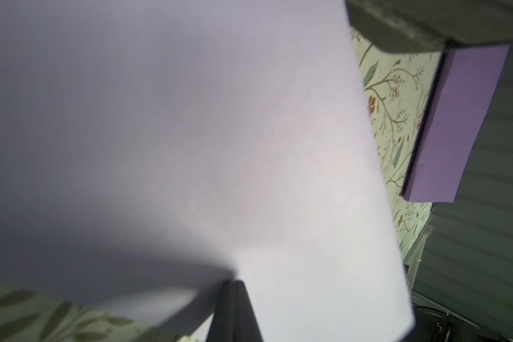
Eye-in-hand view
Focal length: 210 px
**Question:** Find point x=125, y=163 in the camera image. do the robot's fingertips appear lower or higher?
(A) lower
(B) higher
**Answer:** A

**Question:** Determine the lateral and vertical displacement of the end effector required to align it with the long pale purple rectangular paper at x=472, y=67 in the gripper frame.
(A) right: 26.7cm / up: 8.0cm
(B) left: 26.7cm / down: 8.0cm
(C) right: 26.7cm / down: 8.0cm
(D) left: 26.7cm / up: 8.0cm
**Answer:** A

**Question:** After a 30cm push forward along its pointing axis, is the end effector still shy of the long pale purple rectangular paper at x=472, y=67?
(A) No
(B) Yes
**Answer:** A

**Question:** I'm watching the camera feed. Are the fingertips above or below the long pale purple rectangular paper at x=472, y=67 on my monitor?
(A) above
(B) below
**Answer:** B

